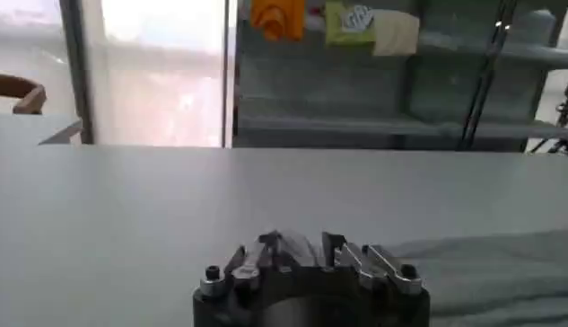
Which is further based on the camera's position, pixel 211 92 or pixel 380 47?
pixel 211 92

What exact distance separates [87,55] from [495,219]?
169.0 cm

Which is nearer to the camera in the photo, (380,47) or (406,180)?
(406,180)

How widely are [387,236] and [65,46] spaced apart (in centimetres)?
166.6

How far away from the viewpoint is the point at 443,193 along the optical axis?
0.452 meters

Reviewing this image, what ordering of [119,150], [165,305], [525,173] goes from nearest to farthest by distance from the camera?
[165,305]
[119,150]
[525,173]

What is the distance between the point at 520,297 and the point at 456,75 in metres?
1.605

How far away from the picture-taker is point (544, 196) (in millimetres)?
482

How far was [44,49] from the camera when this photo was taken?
1.365 meters

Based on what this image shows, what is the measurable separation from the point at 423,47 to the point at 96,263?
1283mm

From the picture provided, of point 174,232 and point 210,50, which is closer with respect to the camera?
point 174,232

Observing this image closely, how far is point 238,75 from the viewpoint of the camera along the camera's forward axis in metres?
0.928

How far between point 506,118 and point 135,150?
201.4 centimetres

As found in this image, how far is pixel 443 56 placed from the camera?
59.69 inches

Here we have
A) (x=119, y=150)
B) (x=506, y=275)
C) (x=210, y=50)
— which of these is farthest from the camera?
(x=210, y=50)

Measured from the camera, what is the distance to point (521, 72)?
177.2cm

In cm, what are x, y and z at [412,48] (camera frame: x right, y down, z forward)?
(48.7, -43.7, 112.5)

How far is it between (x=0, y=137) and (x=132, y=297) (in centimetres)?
47.2

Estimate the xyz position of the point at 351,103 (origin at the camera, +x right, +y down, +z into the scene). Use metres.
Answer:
(0.346, -0.307, 1.531)

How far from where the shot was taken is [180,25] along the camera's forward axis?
4.646 feet

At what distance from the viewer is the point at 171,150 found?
513 mm

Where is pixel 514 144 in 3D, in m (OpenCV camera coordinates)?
(1.427, -0.119, 1.822)

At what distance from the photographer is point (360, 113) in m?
1.343
